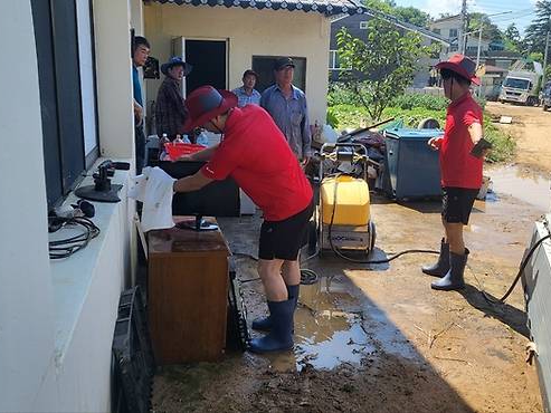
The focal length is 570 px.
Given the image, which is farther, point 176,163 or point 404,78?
point 404,78

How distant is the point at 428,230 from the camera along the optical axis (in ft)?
22.8

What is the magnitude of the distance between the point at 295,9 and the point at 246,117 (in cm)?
534

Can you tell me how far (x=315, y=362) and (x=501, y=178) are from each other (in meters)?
9.09

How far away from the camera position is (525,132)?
66.4 feet

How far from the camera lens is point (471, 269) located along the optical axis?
5.62 meters

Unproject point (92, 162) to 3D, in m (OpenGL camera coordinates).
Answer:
(-1.27, 0.31, -3.96)

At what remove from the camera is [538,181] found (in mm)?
11415

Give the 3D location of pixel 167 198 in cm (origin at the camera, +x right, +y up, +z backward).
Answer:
(-65, 5, -344)

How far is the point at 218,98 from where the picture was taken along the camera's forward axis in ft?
11.1

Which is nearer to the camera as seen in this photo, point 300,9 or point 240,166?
point 240,166

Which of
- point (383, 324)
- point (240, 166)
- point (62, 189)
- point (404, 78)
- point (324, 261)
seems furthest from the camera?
point (404, 78)

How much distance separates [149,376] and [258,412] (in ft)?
2.18

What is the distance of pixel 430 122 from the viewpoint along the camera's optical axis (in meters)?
9.67

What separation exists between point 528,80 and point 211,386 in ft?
124

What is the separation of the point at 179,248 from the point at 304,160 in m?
2.79

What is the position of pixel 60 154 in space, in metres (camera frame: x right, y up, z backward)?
(-1.02, 0.25, -2.70)

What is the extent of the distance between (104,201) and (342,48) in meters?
12.1

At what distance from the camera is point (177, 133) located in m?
6.00

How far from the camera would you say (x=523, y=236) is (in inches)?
275

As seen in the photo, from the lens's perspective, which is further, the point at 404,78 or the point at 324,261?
the point at 404,78

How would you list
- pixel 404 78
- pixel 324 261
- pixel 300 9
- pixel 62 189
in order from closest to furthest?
pixel 62 189
pixel 324 261
pixel 300 9
pixel 404 78

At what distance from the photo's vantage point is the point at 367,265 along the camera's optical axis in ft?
18.5
